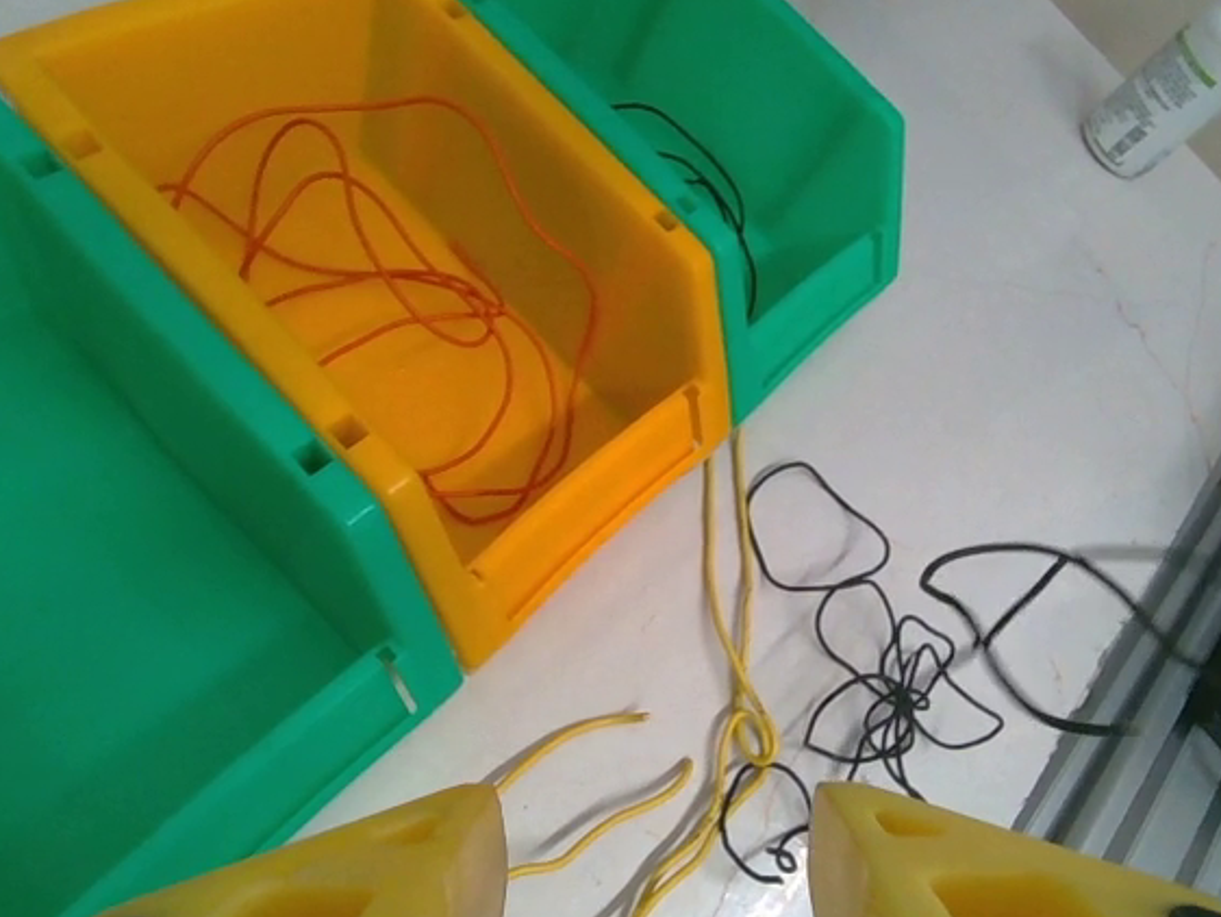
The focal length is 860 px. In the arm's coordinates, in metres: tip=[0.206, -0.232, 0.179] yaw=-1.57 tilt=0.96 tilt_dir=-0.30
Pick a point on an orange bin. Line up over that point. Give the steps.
Orange bin: pixel (576, 500)
Going straight down, the gripper lands at: (428, 884)
Gap right in the image ≈ 0.025 m
Gap up in the image ≈ 0.098 m
Image right, in the arm's axes = (cos(yaw), sin(yaw)) = (cos(-1.57), sin(-1.57)) = (0.001, -1.000)
Image up, in the arm's axes = (-sin(yaw), cos(yaw)) = (1.000, 0.001)
Move = gap right × image right + gap up × image up = 0.025 × (0.001, -1.000) + 0.098 × (1.000, 0.001) = (0.098, -0.025) m
New position = tip + move = (0.206, -0.232) + (0.098, -0.025) = (0.304, -0.257) m
Distance to move = √(0.098² + (-0.025)²) = 0.101 m
Lined up to begin with (within 0.02 m)? 0.101 ≥ 0.02, so no
